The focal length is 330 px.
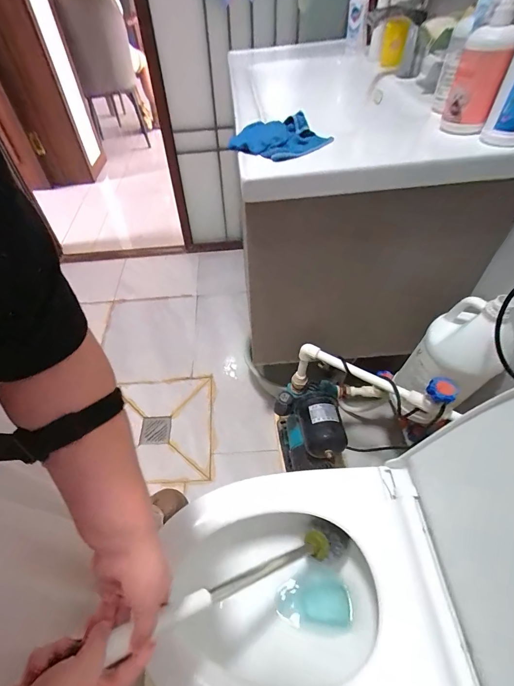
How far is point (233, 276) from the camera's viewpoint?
170.6cm

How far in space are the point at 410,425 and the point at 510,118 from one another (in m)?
0.697

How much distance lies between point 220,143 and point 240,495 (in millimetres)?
1346

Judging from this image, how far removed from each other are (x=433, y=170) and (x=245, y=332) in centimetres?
103.3

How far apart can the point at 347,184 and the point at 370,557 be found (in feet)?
1.907

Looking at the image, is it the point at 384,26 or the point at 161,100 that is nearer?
the point at 384,26

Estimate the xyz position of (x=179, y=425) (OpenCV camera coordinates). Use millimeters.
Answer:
(-280, 300, 1152)

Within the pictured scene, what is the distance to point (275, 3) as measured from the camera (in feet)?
3.767

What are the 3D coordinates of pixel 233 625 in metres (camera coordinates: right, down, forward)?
(-0.045, 0.533, 0.578)

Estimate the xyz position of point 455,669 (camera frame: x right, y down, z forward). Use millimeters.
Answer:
(249, 413, 401)

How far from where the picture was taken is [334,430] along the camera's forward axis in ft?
2.614

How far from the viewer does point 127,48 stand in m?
2.210

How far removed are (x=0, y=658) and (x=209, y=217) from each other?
170.2cm

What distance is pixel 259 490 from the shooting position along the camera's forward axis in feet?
1.871

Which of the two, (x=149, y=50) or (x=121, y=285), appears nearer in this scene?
(x=149, y=50)

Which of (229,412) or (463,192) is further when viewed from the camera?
(229,412)

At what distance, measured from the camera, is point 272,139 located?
2.007ft

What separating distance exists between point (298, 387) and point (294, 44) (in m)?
1.118

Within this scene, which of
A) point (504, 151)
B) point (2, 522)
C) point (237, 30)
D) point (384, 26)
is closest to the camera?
point (2, 522)

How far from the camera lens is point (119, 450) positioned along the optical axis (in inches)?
10.71

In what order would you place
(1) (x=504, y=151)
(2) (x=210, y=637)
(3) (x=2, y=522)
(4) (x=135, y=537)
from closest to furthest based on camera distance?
(4) (x=135, y=537)
(3) (x=2, y=522)
(2) (x=210, y=637)
(1) (x=504, y=151)

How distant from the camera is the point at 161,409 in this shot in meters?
1.279

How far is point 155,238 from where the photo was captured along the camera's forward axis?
8.400 feet
